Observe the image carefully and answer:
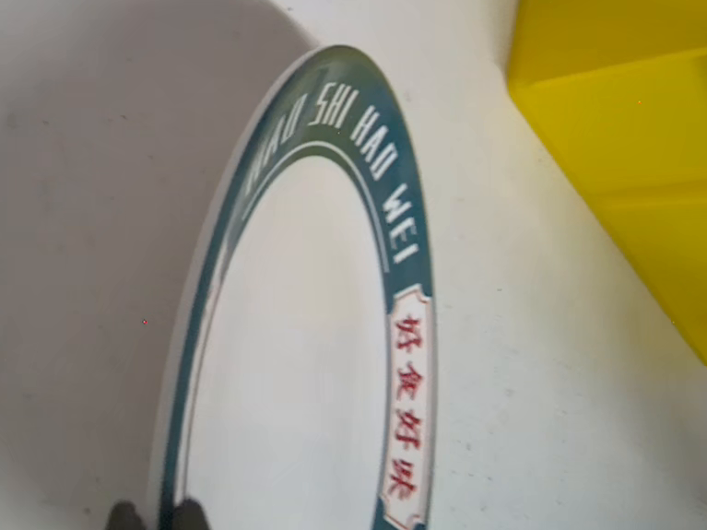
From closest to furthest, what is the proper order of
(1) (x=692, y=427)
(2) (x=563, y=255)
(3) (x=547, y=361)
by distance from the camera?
(3) (x=547, y=361) < (2) (x=563, y=255) < (1) (x=692, y=427)

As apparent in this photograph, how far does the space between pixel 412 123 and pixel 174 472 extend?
199 millimetres

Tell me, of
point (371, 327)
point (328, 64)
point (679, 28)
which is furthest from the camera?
point (679, 28)

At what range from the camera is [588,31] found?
31.7 cm

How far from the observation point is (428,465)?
0.25 m

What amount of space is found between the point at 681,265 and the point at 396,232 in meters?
0.27

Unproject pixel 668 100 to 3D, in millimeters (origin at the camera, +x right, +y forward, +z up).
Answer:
(125, 312, 68)

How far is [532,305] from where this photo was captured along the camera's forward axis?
1.130ft

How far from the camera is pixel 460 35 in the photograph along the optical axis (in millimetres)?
300

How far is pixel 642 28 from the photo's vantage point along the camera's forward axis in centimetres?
30.1

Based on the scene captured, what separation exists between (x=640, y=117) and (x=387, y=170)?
0.16 m

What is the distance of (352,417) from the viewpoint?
219mm

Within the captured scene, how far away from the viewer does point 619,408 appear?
0.43m

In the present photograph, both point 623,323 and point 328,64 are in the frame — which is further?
point 623,323

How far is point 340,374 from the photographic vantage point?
0.699ft

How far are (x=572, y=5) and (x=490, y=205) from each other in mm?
98

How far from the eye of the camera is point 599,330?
41.4cm

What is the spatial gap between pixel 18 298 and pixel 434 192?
0.19m

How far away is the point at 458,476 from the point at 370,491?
0.221ft

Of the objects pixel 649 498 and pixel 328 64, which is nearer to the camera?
pixel 328 64

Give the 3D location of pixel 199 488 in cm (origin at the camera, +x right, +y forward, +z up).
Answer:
(-3.7, 15.2, -5.0)

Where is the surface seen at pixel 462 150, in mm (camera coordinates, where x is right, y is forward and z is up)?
(43, 296, 48)

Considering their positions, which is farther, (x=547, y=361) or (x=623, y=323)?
(x=623, y=323)
